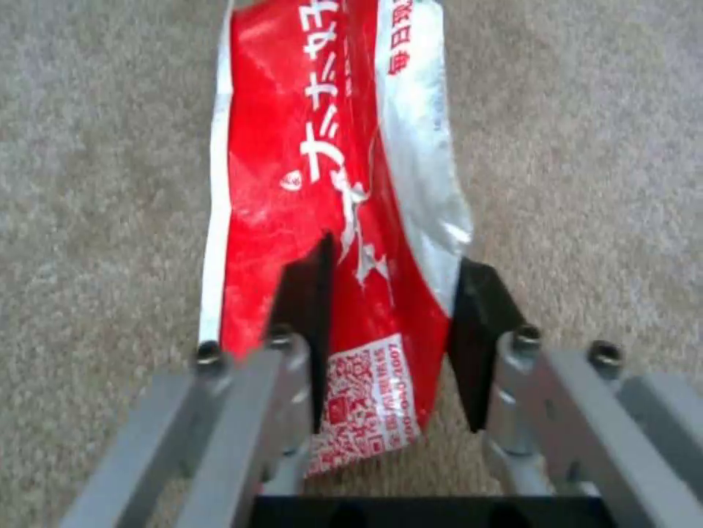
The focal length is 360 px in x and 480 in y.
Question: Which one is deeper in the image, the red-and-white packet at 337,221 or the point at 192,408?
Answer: the red-and-white packet at 337,221

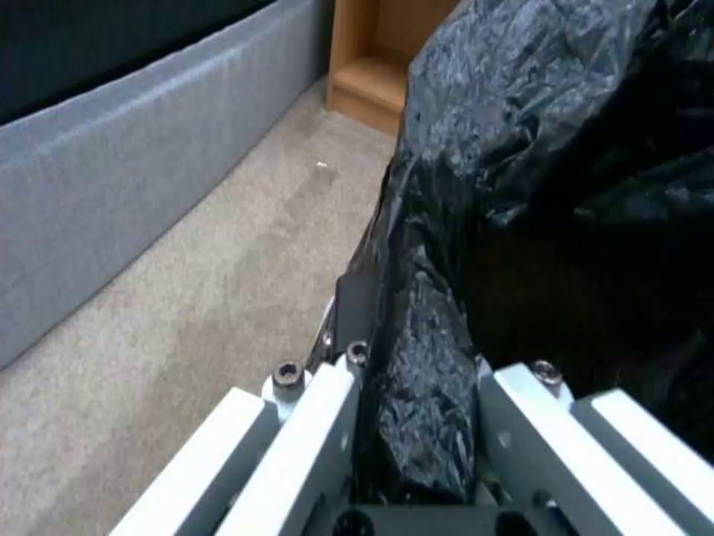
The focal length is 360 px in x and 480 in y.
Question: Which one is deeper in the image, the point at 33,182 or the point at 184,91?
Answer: the point at 184,91

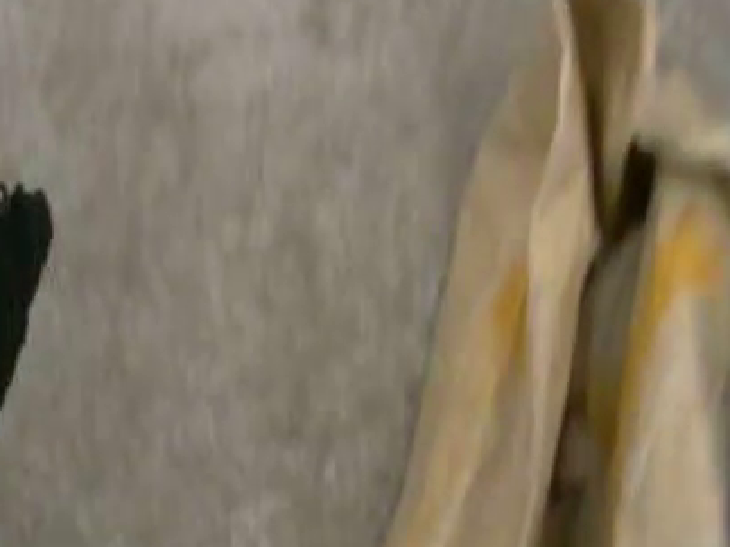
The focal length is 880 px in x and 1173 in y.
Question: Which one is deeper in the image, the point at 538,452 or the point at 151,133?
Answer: the point at 151,133

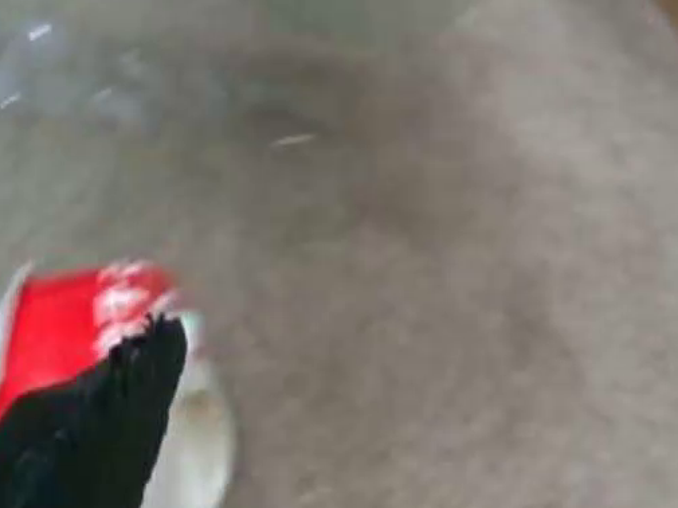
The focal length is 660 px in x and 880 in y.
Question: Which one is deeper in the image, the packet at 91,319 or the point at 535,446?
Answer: the point at 535,446

